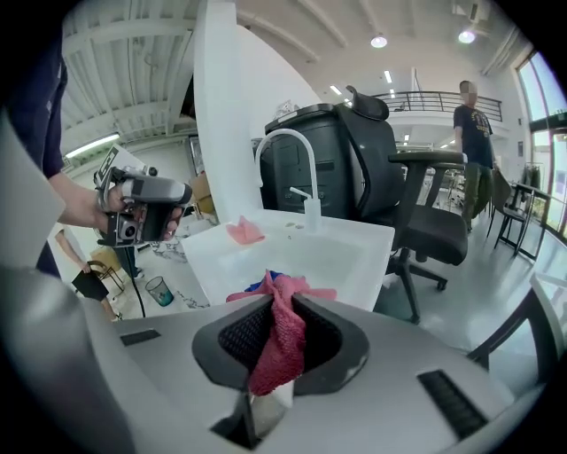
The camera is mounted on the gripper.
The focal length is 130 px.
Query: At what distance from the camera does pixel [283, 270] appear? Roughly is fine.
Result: approximately 53 centimetres
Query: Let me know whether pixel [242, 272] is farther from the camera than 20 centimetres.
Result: yes
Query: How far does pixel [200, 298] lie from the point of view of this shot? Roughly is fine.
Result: approximately 86 centimetres
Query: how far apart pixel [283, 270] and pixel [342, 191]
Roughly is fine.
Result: approximately 50 centimetres
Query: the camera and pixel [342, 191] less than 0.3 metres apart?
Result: no
